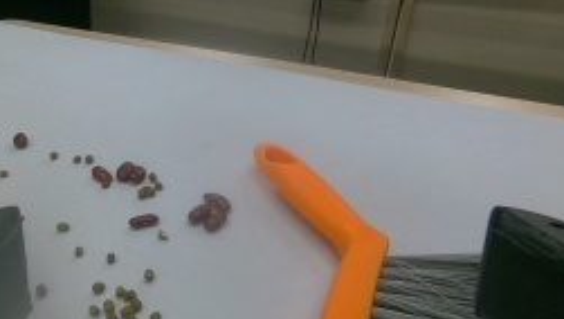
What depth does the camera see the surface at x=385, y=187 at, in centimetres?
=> The surface at x=385, y=187 sits about 29.0cm away.
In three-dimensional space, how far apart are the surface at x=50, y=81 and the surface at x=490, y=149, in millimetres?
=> Best guess: 344mm.
